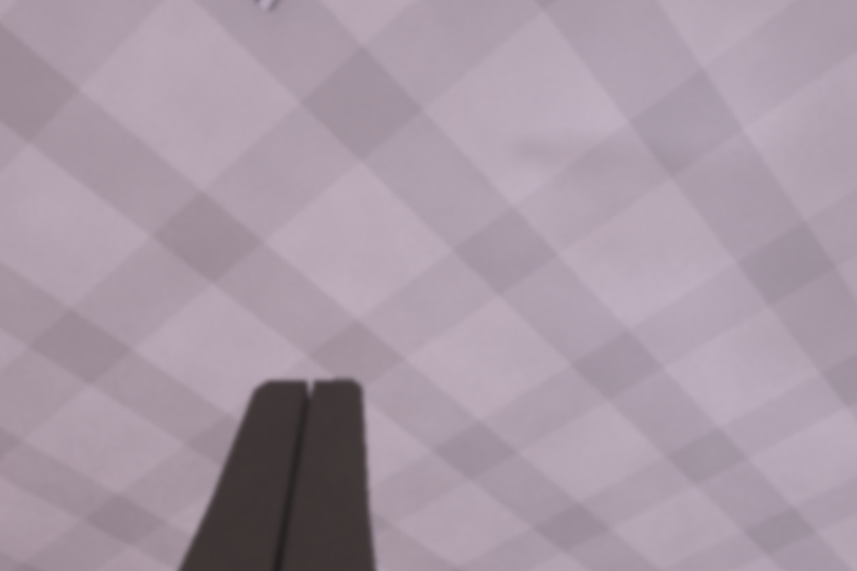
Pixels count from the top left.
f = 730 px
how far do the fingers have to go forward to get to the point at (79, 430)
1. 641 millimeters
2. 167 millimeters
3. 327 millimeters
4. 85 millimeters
4
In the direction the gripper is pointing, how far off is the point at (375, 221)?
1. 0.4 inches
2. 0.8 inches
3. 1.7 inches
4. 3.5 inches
4
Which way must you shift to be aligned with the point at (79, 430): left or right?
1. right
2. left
2
